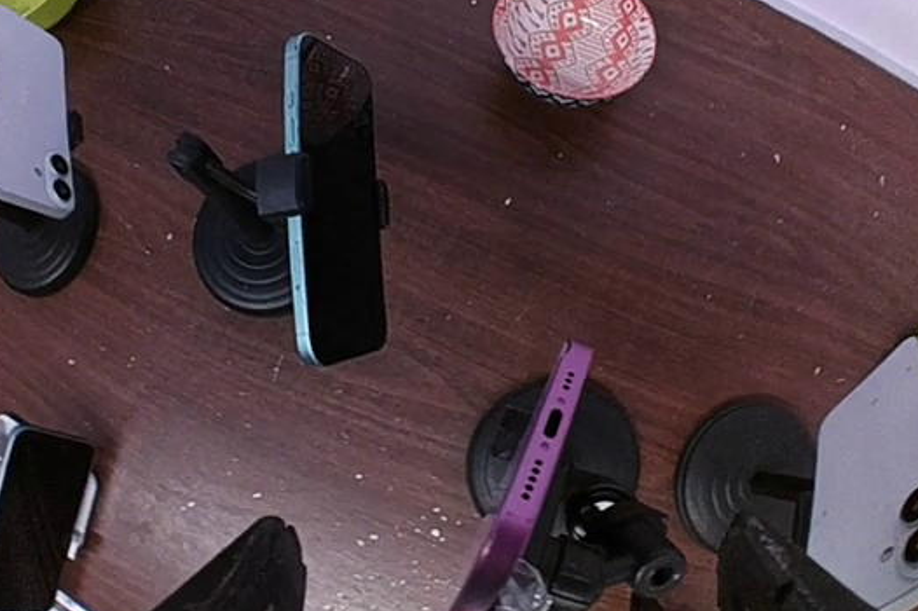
Towing the purple phone at x=550, y=426 and the blue phone at x=328, y=95 away from the lens together, is the purple phone at x=550, y=426 the trailing one?
(1) yes (2) no
Answer:
(1)
If a cloth is pulled across the picture starting from the left edge, which gets covered first: the purple phone at x=550, y=426 or the silver phone at x=23, y=151?
(1) the purple phone (2) the silver phone
Answer:
(2)
When the blue phone at x=328, y=95 and the purple phone at x=550, y=426 are slid together sideways, which edge of the purple phone at x=550, y=426 makes contact, right or left?
(1) left (2) right
Answer:
(1)
Were the two exactly the same model, which would appear bigger in this gripper's view, the blue phone at x=328, y=95 or the purple phone at x=550, y=426?
(1) the purple phone (2) the blue phone
Answer:
(1)
Which of the blue phone at x=328, y=95 or the purple phone at x=550, y=426 sits with a smaller gap to the image's lower border?
(1) the purple phone (2) the blue phone
Answer:
(1)
If the blue phone at x=328, y=95 and the silver phone at x=23, y=151 got mixed up and traded places, where would the blue phone at x=328, y=95 sit relative to the silver phone at x=23, y=151 afterward, left or right?
(1) right (2) left
Answer:
(2)
